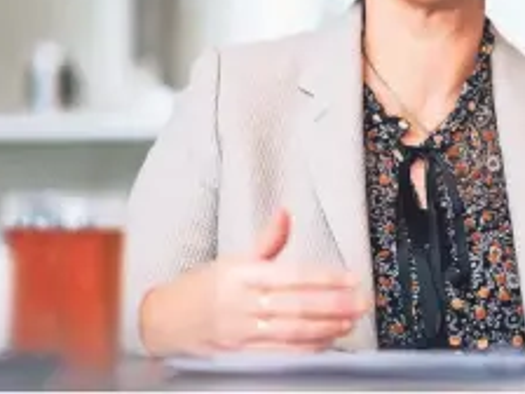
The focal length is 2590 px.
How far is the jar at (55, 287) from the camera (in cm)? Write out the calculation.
Edges: (70, 192), (70, 361)
Actual span ≈ 11.6 cm
Span in the image = 361 - 192 = 169 px
Depth = focal length × actual span / span in the image = 2590 × 11.6 / 169 = 177.8 cm
